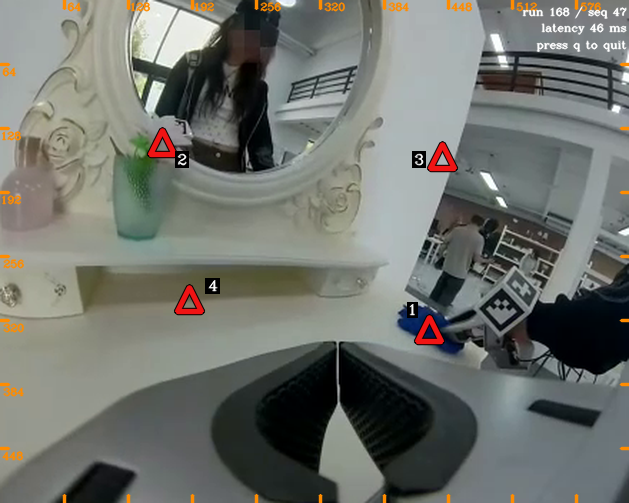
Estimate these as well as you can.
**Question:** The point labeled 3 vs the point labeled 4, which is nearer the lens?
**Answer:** That's the point labeled 4.

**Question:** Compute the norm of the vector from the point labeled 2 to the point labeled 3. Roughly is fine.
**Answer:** Straight line: 35 in.

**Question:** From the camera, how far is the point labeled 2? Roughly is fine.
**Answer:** Estimated at 9 in.

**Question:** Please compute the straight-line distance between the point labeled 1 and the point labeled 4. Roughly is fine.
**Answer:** Just about 17 in.

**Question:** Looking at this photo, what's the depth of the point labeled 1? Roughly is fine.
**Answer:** The point labeled 1 sits about 15 in away.

